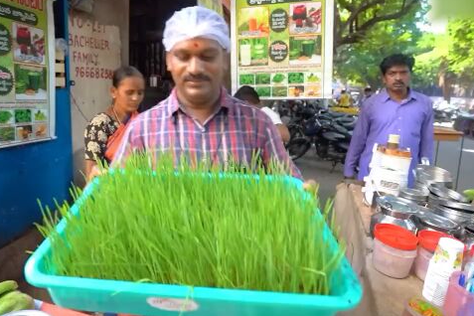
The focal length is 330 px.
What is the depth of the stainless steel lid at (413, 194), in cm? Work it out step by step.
Endpoints: (400, 192), (427, 196)
Real span ≈ 13.5 cm
Span in pixels = sqrt((427 - 400)^2 + (196 - 192)^2) = 27 px
Depth = focal length * real span / span in pixels = 330 * 13.5 / 27 = 165.0 cm
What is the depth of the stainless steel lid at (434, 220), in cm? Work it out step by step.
Endpoints: (415, 218), (459, 226)
Real span ≈ 18.9 cm
Span in pixels = sqrt((459 - 415)^2 + (226 - 218)^2) = 45 px
Depth = focal length * real span / span in pixels = 330 * 18.9 / 45 = 138.6 cm
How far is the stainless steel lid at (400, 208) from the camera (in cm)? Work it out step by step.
Endpoints: (376, 202), (416, 212)
Real span ≈ 18.4 cm
Span in pixels = sqrt((416 - 376)^2 + (212 - 202)^2) = 41 px
Depth = focal length * real span / span in pixels = 330 * 18.4 / 41 = 148.1 cm
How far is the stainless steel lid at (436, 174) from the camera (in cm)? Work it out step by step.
Endpoints: (414, 170), (452, 177)
Real span ≈ 22.3 cm
Span in pixels = sqrt((452 - 414)^2 + (177 - 170)^2) = 39 px
Depth = focal length * real span / span in pixels = 330 * 22.3 / 39 = 188.7 cm
